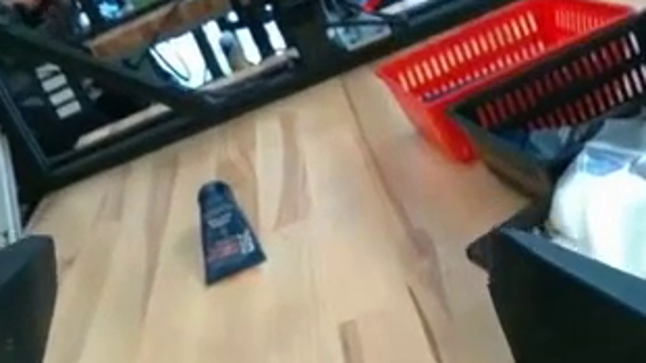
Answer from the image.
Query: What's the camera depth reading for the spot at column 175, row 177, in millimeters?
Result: 673 millimeters.
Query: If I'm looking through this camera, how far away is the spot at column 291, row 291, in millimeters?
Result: 432 millimeters.
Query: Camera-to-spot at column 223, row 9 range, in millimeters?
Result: 1700 millimeters.
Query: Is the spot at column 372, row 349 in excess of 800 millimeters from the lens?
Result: No.
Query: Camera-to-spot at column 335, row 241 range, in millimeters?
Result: 465 millimeters.
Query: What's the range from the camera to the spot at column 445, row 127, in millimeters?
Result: 471 millimeters.
